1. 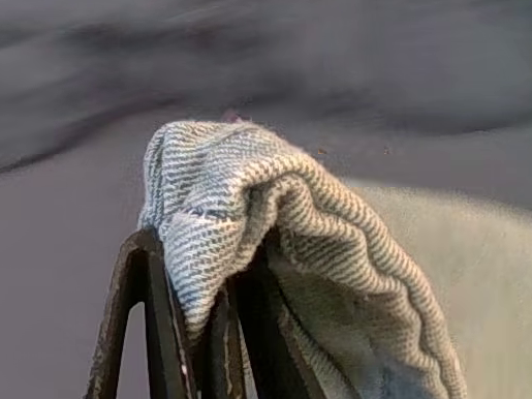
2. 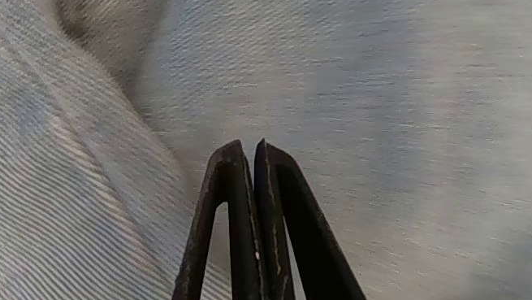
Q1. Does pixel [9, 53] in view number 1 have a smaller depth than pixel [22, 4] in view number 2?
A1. Nope

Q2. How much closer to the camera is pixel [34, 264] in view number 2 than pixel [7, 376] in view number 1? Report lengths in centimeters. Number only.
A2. 42.7

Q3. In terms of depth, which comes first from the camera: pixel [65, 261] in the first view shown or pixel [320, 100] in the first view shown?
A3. pixel [65, 261] in the first view shown

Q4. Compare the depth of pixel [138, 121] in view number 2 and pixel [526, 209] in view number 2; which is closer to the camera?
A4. pixel [138, 121] in view number 2

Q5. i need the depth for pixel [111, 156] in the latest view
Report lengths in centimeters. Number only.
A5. 14.3

